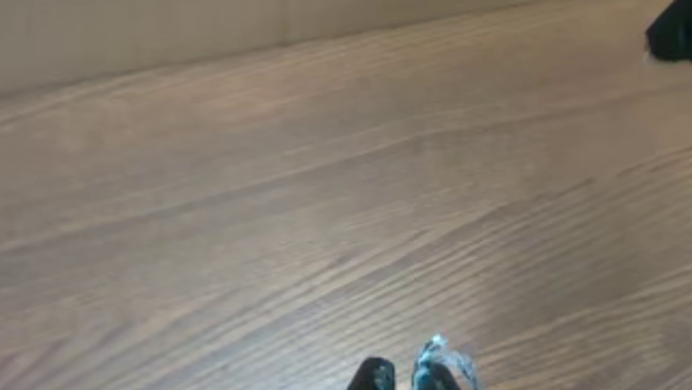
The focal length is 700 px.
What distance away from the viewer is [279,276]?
0.597m

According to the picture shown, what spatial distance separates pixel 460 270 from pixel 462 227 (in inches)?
1.82

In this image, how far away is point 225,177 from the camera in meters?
0.645

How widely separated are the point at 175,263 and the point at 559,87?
0.453 metres

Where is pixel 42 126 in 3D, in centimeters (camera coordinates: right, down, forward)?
(-27.1, -6.3, 65.5)

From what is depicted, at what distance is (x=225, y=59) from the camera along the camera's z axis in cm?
72.9

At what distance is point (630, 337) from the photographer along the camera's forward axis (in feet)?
1.966

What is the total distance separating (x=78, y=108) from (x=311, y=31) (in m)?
0.244

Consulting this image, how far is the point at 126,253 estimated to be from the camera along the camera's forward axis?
23.36 inches

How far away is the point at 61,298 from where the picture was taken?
566mm

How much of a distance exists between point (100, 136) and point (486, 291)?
373 millimetres

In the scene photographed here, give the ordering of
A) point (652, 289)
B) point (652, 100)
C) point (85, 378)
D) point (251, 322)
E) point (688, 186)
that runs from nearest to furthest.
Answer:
1. point (85, 378)
2. point (251, 322)
3. point (652, 289)
4. point (688, 186)
5. point (652, 100)

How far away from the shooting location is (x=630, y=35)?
83.5cm

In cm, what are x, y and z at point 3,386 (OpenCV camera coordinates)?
(-23.8, 13.3, 52.5)

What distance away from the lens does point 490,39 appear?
0.799 m

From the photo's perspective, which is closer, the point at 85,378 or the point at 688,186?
the point at 85,378

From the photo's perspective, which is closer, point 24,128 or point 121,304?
point 121,304

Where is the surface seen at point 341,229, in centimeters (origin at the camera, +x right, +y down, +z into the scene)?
(-0.2, 3.0, 63.0)

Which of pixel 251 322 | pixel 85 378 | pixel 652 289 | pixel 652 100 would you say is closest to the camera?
pixel 85 378

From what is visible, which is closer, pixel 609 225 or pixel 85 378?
pixel 85 378

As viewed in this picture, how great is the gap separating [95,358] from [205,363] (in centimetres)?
7.8

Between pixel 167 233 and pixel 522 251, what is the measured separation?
1.028 ft

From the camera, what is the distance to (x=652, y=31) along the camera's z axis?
0.883 feet
